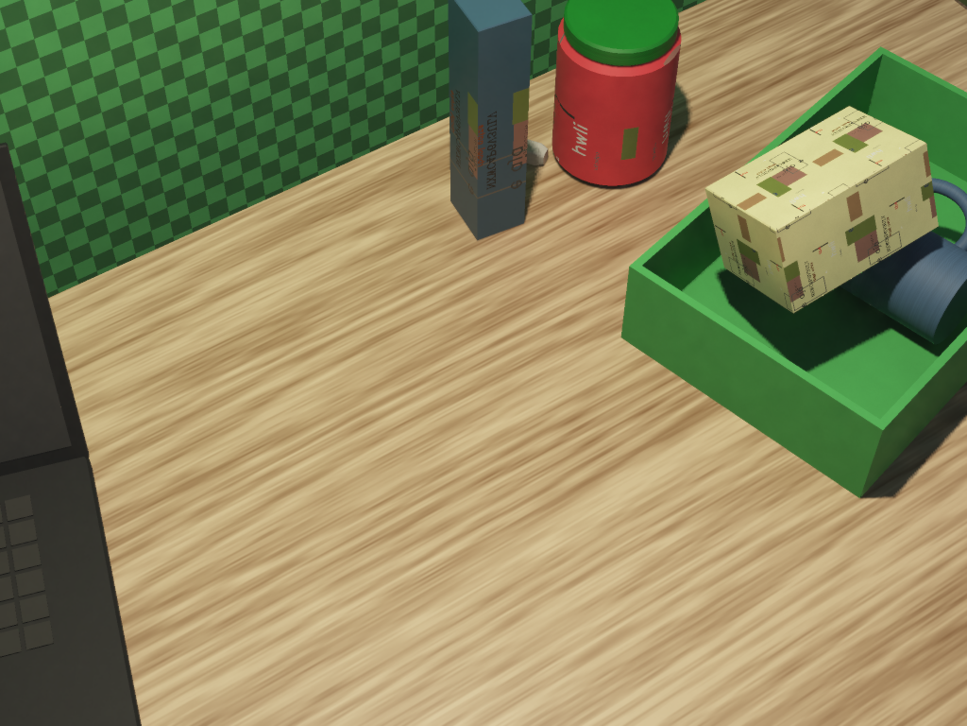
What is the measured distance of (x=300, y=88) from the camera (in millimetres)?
1309

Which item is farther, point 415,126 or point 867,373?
point 415,126

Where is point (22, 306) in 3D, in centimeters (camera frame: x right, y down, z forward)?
(-28.7, -3.5, 100.6)

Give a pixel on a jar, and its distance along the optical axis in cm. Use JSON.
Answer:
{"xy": [615, 88], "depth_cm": 114.3}

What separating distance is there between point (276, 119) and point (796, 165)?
460 mm

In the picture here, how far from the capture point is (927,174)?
104.9 cm

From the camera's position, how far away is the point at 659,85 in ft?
3.785

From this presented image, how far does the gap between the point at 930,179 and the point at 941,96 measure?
169 mm

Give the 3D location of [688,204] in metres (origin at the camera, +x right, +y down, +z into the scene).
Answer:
(0.154, -0.119, 1.215)

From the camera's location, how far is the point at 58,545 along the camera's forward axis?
101.1 centimetres

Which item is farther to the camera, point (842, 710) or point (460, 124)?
point (460, 124)

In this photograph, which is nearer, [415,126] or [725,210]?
[725,210]

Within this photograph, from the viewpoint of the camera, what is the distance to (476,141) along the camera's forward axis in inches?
43.86

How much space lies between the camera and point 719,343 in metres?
1.057

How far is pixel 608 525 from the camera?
103.7 cm

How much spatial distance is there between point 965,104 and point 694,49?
23.8 cm

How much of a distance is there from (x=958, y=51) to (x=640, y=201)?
0.322 metres

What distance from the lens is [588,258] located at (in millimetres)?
1180
